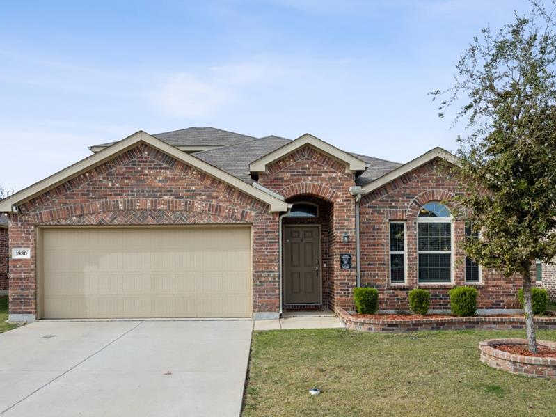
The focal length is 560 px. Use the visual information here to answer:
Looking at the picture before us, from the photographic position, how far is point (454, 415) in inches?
239

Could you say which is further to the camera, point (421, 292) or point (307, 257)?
point (307, 257)

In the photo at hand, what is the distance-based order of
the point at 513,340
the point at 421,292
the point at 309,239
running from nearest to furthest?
the point at 513,340
the point at 421,292
the point at 309,239

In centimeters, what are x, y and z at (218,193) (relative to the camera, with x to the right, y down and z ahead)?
(-143, -35, 1341)

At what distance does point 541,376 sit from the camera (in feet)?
25.1

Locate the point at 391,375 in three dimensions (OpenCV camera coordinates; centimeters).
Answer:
(160, 236, 781)

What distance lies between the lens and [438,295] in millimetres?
13741

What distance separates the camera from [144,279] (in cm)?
1352

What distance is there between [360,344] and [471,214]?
3101 millimetres

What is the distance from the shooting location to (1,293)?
69.4ft

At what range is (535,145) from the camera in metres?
8.10

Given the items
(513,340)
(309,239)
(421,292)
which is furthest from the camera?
(309,239)

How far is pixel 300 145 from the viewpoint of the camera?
1400cm

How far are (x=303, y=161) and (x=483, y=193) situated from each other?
4.82 m

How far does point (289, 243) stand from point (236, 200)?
2683 millimetres

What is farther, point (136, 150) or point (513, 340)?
point (136, 150)

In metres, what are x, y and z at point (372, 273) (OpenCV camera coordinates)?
(2.36, 1.63, 13.80)

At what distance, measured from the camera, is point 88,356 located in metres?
9.45

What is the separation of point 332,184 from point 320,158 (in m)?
0.73

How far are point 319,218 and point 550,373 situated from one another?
27.9 feet

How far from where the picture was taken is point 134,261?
44.5 feet

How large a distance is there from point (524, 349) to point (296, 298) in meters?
7.66
